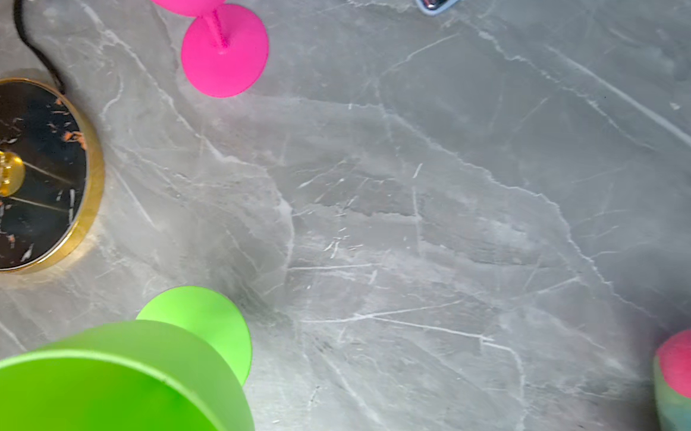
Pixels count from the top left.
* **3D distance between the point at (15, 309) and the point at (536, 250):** 42 centimeters
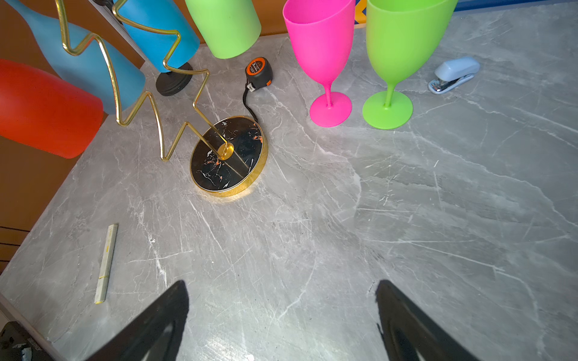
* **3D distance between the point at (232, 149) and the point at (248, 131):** 4 centimeters
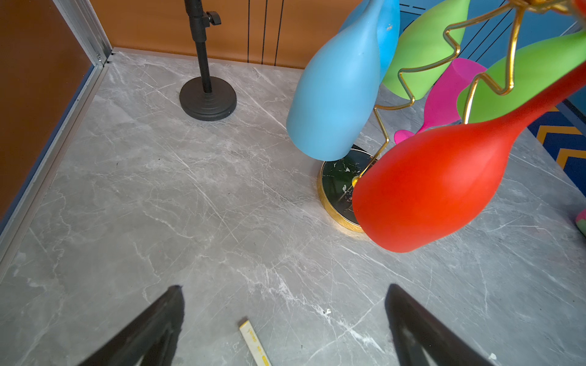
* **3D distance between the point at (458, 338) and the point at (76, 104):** 60 centimeters
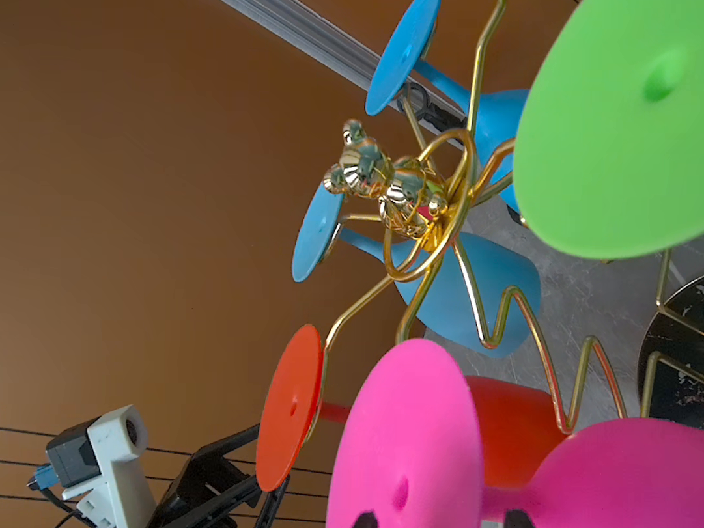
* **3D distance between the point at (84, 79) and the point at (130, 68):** 6 centimeters
